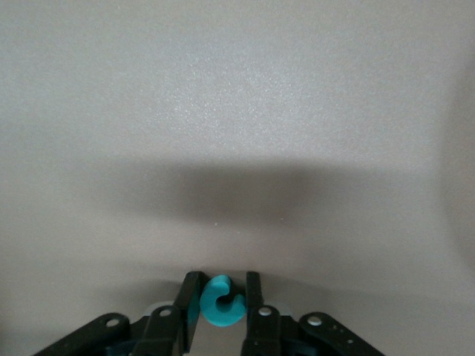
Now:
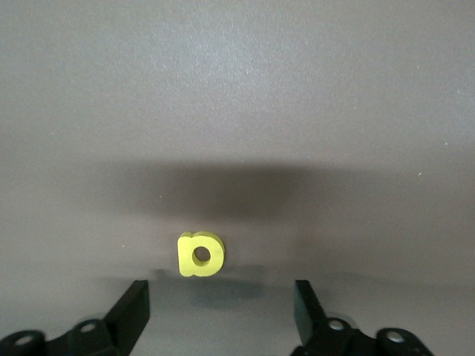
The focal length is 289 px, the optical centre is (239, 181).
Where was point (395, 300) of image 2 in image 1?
out of view
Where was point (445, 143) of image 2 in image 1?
out of view
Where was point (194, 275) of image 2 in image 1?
out of view
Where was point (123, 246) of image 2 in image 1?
out of view
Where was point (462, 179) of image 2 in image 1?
out of view
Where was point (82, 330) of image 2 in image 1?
on the gripper
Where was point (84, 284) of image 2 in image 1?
out of view
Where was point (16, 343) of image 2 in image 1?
on the gripper
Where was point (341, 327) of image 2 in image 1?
on the gripper
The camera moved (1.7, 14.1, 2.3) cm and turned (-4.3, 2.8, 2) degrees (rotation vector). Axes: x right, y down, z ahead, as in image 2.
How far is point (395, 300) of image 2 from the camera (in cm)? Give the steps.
Match in image 1: out of view, so can't triangulate
Depth by eye: about 17.4 cm
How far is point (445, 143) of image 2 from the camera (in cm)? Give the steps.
Match in image 1: out of view, so can't triangulate
Depth by eye: about 15.6 cm
